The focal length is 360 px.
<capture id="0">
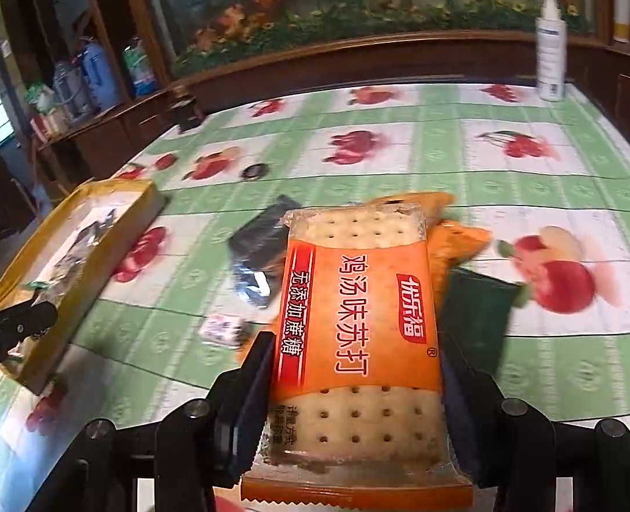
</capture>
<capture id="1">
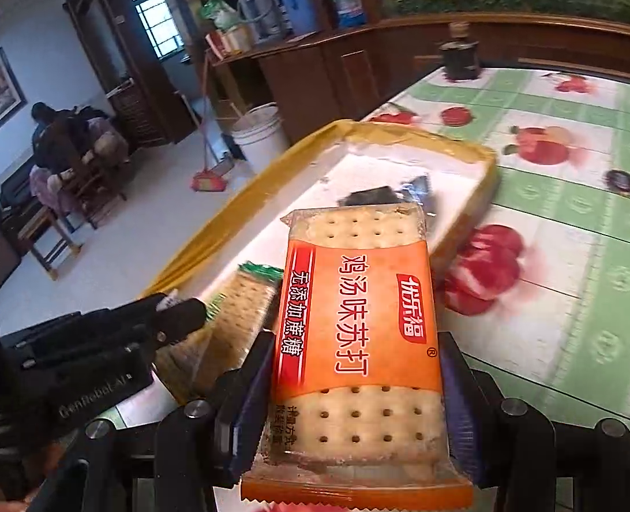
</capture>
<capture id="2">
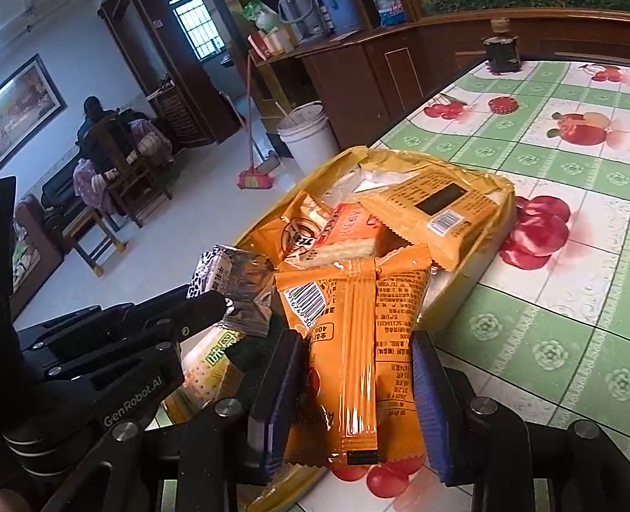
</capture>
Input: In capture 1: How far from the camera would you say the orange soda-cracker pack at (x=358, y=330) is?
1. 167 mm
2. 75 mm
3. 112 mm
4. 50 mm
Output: 3. 112 mm
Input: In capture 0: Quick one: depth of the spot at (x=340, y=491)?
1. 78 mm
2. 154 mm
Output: 1. 78 mm
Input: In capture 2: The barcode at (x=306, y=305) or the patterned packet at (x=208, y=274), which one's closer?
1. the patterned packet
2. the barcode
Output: 2. the barcode
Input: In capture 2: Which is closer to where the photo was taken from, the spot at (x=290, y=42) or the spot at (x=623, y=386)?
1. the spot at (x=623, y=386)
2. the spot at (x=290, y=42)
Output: 1. the spot at (x=623, y=386)
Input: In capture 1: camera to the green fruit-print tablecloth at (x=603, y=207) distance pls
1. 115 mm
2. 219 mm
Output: 2. 219 mm
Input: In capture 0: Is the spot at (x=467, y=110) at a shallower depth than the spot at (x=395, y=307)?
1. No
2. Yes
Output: 1. No
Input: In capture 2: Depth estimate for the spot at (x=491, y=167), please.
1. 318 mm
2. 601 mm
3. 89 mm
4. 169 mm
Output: 1. 318 mm
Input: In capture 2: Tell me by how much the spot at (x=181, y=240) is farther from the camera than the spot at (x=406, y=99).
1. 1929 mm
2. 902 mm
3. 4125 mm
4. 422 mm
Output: 2. 902 mm
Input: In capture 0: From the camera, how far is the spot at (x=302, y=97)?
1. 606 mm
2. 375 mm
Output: 1. 606 mm
